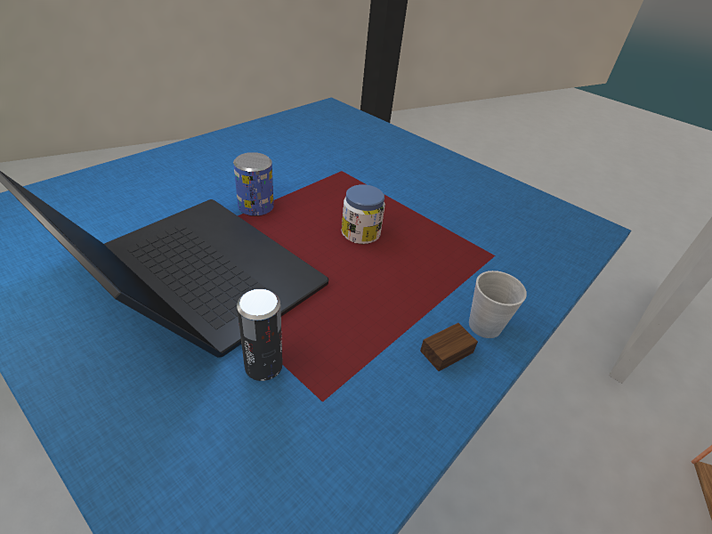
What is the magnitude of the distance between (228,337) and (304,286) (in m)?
0.158

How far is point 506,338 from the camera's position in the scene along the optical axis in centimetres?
71.1

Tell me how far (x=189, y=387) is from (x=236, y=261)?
25.3 cm

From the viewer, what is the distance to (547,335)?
28.52 inches

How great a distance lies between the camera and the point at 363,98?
103.91 inches

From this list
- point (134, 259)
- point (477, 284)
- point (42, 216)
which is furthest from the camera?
point (134, 259)

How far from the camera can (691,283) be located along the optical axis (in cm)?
135.1

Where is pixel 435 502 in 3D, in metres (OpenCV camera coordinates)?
(0.233, 0.690, 1.281)

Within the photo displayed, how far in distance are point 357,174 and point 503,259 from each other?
412 millimetres

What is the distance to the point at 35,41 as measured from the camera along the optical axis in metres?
2.199

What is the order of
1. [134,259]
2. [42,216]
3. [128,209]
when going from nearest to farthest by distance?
[42,216] → [134,259] → [128,209]

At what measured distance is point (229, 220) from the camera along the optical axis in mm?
865

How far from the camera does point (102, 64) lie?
2395 millimetres

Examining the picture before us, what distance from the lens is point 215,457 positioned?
20.66 inches

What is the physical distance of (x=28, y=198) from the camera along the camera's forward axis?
0.562 m

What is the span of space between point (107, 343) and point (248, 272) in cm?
23.6

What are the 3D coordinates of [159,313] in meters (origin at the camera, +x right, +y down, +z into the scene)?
(-0.231, 0.055, 0.514)

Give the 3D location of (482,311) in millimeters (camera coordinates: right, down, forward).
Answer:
(195, 68, 672)

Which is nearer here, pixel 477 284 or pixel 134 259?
pixel 477 284

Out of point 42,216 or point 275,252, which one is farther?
point 275,252

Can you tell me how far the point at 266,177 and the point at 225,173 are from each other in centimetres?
21.4

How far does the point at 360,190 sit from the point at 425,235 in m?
0.173

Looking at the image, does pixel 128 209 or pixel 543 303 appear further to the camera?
pixel 128 209
